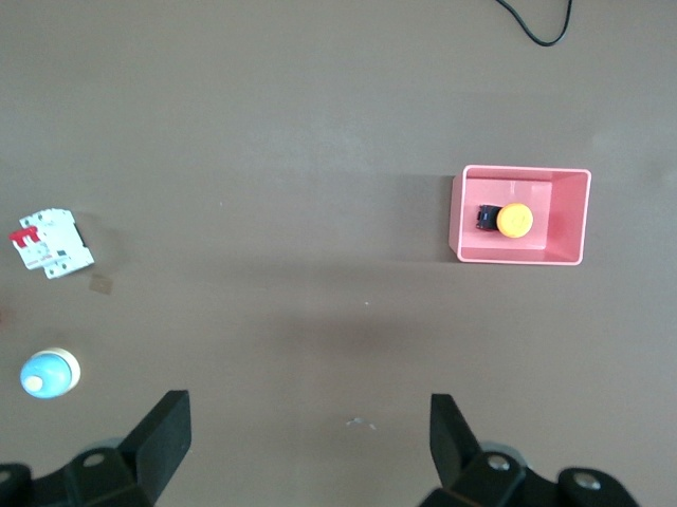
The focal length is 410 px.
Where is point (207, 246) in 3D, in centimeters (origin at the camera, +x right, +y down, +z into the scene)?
(-17.4, -1.1, 53.6)

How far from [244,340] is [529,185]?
1.394ft

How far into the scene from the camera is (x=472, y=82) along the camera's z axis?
507mm

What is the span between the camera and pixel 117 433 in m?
0.571

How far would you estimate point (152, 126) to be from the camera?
1.691 ft

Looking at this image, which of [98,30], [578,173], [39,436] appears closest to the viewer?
[578,173]

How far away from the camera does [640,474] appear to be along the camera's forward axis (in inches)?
22.69

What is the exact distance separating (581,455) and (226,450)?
19.71 inches

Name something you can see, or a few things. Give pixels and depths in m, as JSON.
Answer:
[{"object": "yellow button", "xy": [515, 221], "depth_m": 0.448}, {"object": "pink-red box", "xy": [571, 211], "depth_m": 0.482}]

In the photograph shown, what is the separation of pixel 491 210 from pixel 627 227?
7.84 inches

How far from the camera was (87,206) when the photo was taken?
1.734 ft

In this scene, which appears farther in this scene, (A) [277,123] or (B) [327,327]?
(B) [327,327]

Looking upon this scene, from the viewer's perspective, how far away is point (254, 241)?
1.753 feet

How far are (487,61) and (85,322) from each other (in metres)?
0.625

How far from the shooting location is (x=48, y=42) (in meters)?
0.503

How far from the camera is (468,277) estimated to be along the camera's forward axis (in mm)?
540

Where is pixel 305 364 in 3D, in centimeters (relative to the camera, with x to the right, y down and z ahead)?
(-4.9, 14.9, 55.6)

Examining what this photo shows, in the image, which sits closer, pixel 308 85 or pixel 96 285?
pixel 308 85
